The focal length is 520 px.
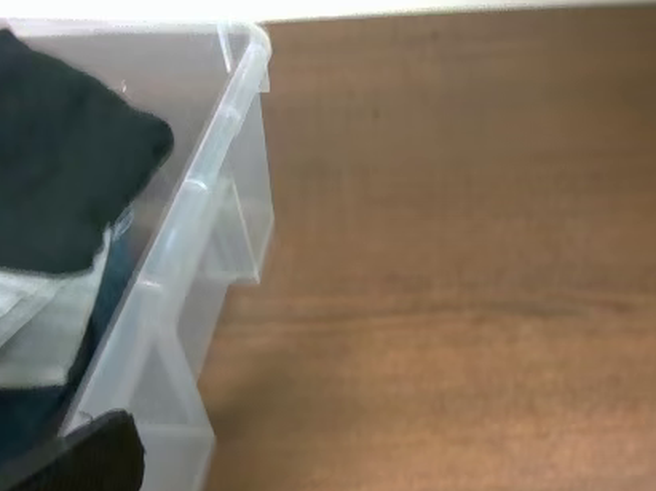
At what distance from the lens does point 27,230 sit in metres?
0.260

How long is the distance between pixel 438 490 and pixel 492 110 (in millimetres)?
337

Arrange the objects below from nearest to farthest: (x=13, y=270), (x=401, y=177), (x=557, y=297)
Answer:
1. (x=13, y=270)
2. (x=557, y=297)
3. (x=401, y=177)

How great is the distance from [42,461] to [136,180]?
0.222 metres

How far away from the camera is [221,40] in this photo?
0.312 metres

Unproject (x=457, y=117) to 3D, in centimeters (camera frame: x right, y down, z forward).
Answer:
(11.7, -11.6, 45.8)

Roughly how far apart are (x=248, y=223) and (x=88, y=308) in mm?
105

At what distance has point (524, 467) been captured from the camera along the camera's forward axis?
256mm

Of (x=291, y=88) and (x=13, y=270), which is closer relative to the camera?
(x=13, y=270)

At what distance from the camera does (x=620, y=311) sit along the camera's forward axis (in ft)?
1.019

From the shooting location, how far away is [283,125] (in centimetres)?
46.9

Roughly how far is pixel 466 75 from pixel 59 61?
357 mm

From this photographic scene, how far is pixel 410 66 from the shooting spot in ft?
1.710

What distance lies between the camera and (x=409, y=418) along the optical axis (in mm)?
280

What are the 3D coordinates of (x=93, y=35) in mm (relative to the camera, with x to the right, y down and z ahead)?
(-138, -124, 323)

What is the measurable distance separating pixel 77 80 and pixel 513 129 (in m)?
0.331

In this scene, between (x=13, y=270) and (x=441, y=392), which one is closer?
(x=13, y=270)

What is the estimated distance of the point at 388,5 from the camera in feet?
1.952

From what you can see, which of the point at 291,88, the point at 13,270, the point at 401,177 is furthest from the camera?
the point at 291,88

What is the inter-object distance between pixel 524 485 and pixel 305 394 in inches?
4.95

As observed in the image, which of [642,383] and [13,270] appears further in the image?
[642,383]

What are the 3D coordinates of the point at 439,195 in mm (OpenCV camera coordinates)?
(87, -39, 394)

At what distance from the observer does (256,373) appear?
1.010ft
